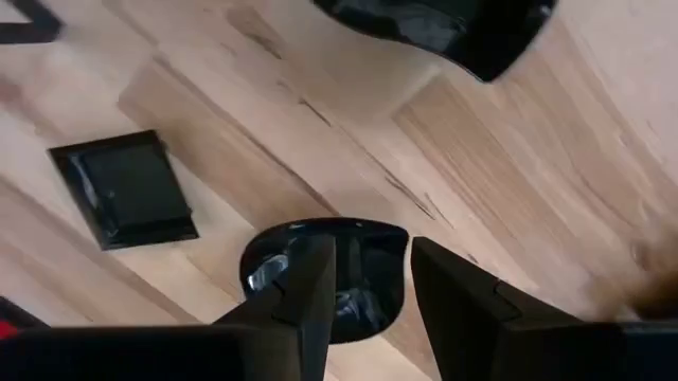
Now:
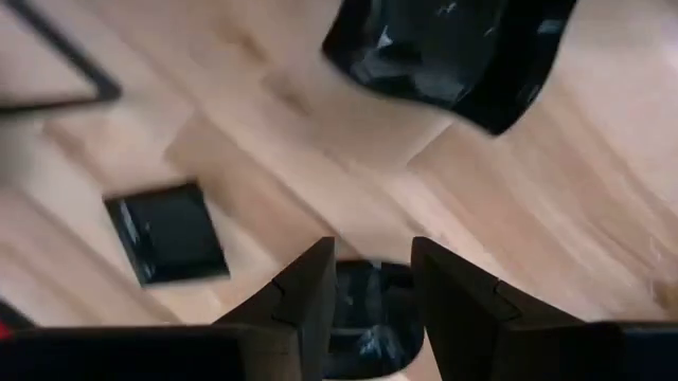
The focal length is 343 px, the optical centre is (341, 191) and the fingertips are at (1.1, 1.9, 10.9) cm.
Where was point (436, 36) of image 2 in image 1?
out of view
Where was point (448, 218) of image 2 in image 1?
[433, 176]
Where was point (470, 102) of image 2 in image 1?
[462, 46]
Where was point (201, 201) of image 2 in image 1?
[163, 154]
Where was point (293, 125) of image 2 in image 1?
[265, 70]
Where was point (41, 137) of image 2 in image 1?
out of view
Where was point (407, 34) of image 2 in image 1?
out of view
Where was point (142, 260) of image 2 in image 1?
[100, 219]
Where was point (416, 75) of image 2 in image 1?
[401, 18]
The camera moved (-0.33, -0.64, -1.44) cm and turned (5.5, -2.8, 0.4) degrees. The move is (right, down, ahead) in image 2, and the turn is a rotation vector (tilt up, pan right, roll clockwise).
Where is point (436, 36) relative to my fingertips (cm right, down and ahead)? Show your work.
In image 1: out of view, so can't triangulate
Estimated depth ~ 13.5 cm
Right of the camera = (x - centre x) * depth / focal length = (436 - 341) * 13.5 / 343 = 3.7 cm
Down from the camera = (y - centre y) * depth / focal length = (36 - 191) * 13.5 / 343 = -6.1 cm
From the fingertips = (right, down, depth) - fingertips = (3.7, -6.1, 13.5) - (1.1, 1.9, 10.9) = (2.6, -8.0, 2.6) cm
Is that point where the fingertips would close? no
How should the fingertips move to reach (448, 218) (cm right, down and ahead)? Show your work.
In image 1: (433, 176)
Lens distortion: small
Corrected for the turn = (433, 176) rotated by (-5.5, 2.8, -0.4) degrees = (451, 208)
Parallax in y = 208 - 218 = -10 px
Pixels from centre = 208 - 191 = 17 px
Depth = (focal length * move down - pixels from centre * move ahead) / parallax = (343 * (-0.64) - 17 * (-1.44)) / (-10) = (-219.52 - (-24.48)) / (-10) = -195.04 / (-10) = 19.5 cm
Right of the camera = (x - centre x) * depth / focal length = (448 - 341) * 19.5 / 343 = 6.1 cm
Down from the camera = (y - centre y) * depth / focal length = (218 - 191) * 19.5 / 343 = 1.5 cm
From the fingertips = (right, down, depth) - fingertips = (6.1, 1.5, 19.5) - (1.1, 1.9, 10.9) = (5.0, -0.4, 8.6) cm
Is that point where the fingertips would close? no
